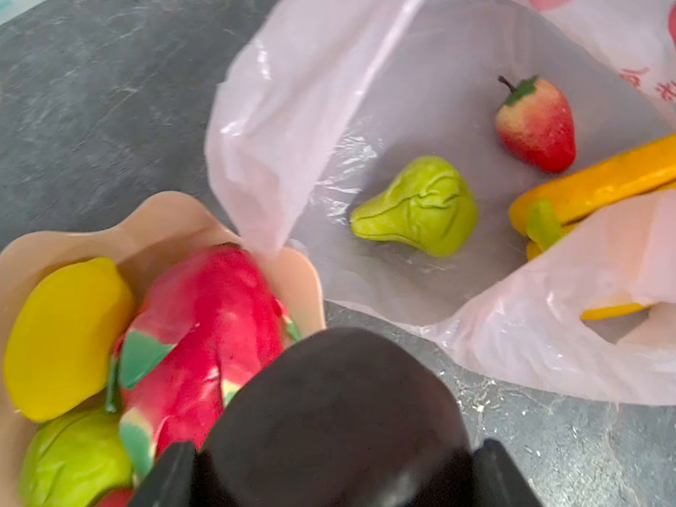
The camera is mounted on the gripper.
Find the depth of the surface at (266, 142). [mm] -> 213
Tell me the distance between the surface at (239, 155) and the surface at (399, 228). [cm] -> 15.9
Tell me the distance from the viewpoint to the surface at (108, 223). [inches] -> 14.4
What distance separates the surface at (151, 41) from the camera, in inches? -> 16.1
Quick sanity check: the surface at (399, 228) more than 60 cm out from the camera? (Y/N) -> N
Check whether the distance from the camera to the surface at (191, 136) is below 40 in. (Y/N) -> Y
